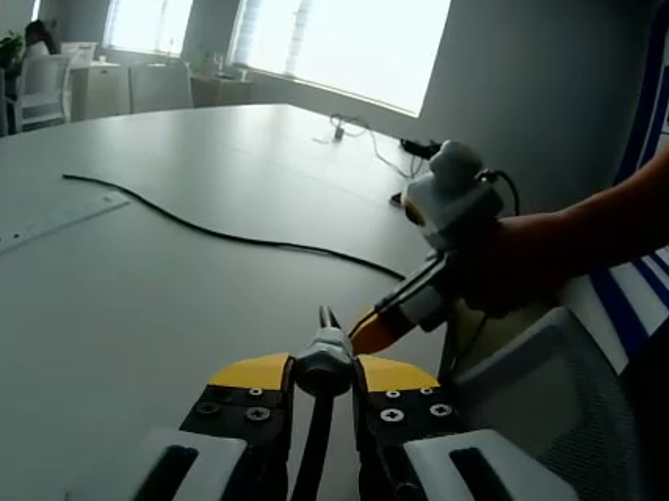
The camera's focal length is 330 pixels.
With the spot at (80,282) as zero, what's the depth of the spot at (378,69) (m)? 1.88 m
How far away from the viewer does the spot at (350,135) sit (m)? 1.61 m
The spot at (90,421) or the spot at (456,80), farther from camera? The spot at (456,80)
need distance the spot at (90,421) to the spot at (312,90)
I need it in m. 2.63 m
depth from camera for the spot at (312,90)
I need it in m. 2.41 m
Looking at this photo, what's the depth of the spot at (470,36) (m)? 1.77 m
